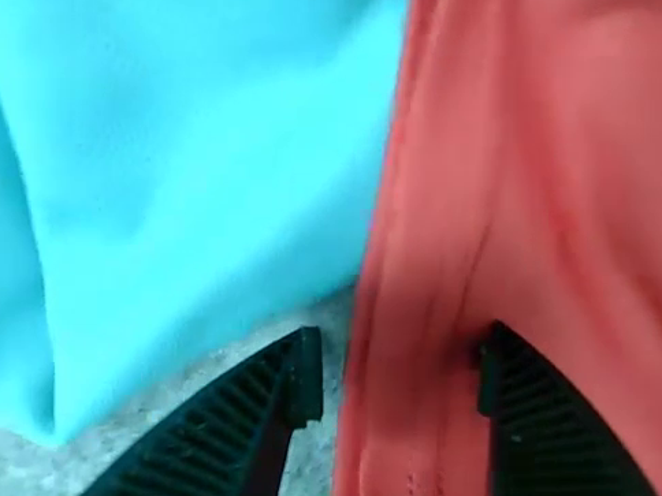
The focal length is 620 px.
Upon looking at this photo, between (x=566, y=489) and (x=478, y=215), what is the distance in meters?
0.056

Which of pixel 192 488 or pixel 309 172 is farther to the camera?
pixel 309 172

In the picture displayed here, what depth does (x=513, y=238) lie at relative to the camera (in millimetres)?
124

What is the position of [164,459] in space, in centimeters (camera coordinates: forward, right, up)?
(9.3, -2.5, -3.1)

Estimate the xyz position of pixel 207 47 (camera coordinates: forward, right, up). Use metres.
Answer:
(0.115, -0.023, 0.037)

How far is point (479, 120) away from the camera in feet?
0.392

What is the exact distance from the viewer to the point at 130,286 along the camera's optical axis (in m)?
0.129

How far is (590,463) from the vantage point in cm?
8.8

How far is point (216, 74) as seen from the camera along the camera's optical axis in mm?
118

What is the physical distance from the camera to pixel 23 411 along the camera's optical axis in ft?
0.439

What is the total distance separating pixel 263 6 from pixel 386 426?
8.8 cm

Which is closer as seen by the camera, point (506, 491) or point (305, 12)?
point (506, 491)

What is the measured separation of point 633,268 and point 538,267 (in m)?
0.019

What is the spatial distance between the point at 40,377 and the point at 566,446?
106mm

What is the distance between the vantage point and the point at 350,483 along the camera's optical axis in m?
0.140

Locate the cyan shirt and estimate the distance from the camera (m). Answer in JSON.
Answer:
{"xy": [170, 130], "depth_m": 0.122}

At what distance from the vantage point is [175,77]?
0.118 metres
